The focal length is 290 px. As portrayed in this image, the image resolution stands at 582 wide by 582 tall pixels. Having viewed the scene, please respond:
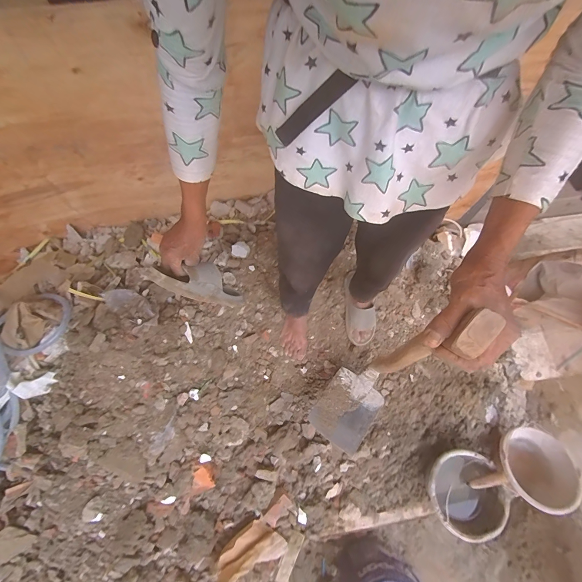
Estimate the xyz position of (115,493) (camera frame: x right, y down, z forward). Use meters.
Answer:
(-0.534, 0.616, 0.866)

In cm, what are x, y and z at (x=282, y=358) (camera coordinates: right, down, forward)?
(-2.9, 23.8, 101.1)

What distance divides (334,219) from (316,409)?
23.09 inches

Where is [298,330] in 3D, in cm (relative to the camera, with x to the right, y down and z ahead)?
(2.7, 14.1, 102.5)

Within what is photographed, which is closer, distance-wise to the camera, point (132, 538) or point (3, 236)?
point (132, 538)

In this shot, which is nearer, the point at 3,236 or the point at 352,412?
the point at 352,412

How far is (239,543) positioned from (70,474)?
0.56m

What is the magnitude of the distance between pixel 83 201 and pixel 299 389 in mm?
1033

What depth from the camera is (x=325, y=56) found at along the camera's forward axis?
0.32 m

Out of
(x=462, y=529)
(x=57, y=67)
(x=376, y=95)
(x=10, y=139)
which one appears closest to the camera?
(x=376, y=95)

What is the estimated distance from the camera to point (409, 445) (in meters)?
1.02

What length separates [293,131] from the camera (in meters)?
0.37

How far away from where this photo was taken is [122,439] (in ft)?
2.74

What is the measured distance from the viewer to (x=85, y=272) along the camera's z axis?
1.03 metres

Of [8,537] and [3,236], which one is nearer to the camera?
[8,537]

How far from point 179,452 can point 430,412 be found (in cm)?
89.6

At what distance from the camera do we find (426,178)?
40.9cm

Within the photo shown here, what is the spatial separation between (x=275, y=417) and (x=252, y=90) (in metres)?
1.03

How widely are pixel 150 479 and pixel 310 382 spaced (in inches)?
22.63

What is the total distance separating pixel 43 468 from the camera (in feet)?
2.74

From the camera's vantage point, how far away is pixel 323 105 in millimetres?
343

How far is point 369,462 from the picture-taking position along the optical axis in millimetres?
1027

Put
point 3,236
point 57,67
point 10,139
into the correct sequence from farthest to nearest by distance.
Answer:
point 3,236, point 10,139, point 57,67
